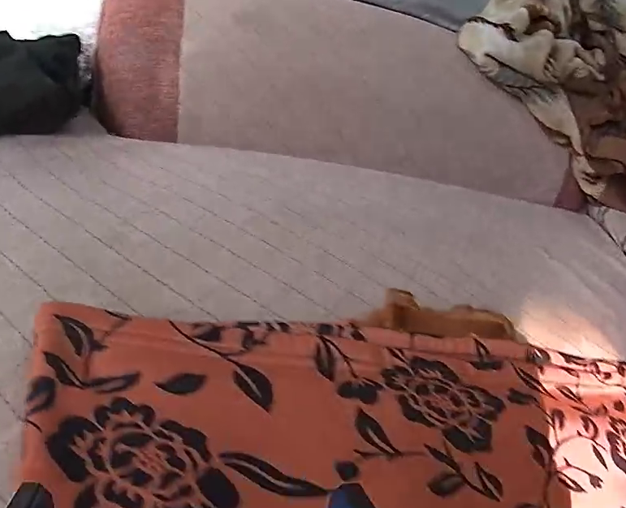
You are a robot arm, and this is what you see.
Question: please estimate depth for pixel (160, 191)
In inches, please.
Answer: 17.1 in

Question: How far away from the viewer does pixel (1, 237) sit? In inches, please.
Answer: 12.4 in

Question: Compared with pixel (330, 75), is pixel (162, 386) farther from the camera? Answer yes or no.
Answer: no

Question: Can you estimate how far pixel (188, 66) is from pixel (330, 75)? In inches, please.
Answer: 6.9 in

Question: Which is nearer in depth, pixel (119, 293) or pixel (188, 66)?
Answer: pixel (119, 293)

